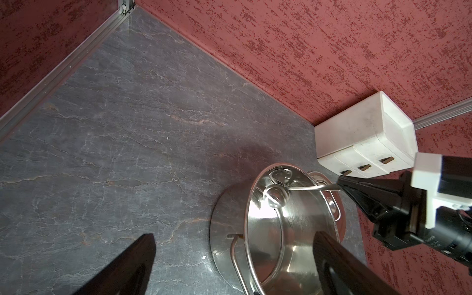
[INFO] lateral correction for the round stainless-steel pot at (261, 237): right
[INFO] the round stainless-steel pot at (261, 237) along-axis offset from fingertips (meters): 0.25
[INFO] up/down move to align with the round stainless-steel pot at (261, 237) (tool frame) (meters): 0.34 down
